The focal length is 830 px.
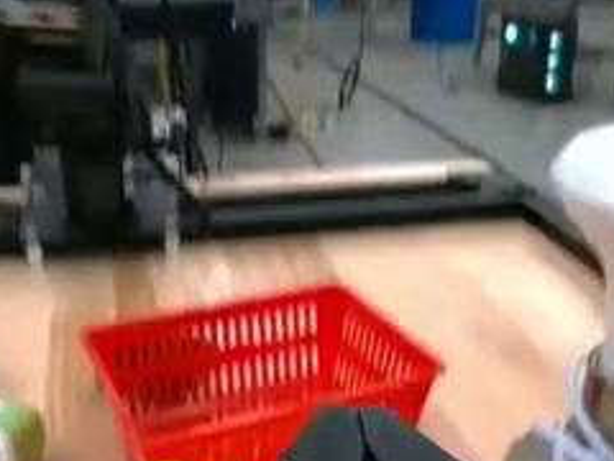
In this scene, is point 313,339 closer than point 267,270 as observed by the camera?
Yes

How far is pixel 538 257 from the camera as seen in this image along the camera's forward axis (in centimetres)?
67.6

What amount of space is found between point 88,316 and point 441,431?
0.838 ft

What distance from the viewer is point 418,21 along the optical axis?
502.2 centimetres

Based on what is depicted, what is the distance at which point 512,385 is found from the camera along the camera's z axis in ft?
1.596

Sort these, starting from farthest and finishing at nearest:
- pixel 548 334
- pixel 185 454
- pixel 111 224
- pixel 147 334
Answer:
pixel 111 224 > pixel 548 334 > pixel 147 334 > pixel 185 454

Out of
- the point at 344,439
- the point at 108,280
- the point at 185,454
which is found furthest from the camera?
the point at 108,280

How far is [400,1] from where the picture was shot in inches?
195.41

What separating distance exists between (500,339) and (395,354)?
0.469 ft

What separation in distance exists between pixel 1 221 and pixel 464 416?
0.410 meters

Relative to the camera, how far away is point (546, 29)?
4.591 m

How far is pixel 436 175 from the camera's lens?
2.709 ft

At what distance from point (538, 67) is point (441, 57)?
0.870m

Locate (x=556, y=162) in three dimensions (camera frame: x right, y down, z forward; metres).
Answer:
(0.096, -0.026, 0.330)

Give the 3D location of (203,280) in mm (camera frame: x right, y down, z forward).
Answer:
(-78, 38, 619)

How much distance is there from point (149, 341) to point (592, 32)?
513.2 cm

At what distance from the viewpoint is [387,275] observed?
63.5cm

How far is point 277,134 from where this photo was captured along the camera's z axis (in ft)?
12.467

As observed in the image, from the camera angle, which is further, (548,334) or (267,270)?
(267,270)

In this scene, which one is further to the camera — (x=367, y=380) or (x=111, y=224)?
(x=111, y=224)

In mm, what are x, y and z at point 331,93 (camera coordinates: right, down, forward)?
(124, -713, 4483)

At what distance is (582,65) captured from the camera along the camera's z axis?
506.5cm

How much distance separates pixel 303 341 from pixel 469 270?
225 millimetres
